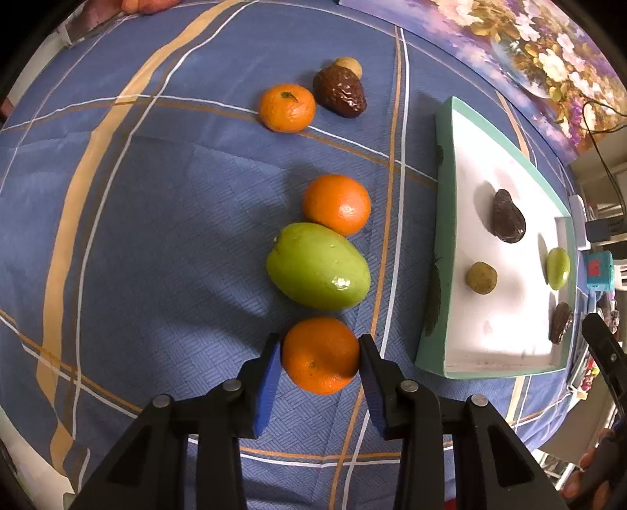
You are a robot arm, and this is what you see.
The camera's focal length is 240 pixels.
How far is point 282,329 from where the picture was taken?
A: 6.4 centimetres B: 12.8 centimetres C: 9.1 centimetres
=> B
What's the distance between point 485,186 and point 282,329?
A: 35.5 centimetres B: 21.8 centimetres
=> B
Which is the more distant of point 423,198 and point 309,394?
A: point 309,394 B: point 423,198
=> B
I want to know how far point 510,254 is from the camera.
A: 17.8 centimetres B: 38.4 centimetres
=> A
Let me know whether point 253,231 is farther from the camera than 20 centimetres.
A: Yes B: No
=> B
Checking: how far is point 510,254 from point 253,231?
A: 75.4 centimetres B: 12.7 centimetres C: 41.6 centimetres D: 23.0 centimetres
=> D
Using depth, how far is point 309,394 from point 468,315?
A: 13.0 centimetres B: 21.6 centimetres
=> A
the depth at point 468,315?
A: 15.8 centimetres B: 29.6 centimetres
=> A
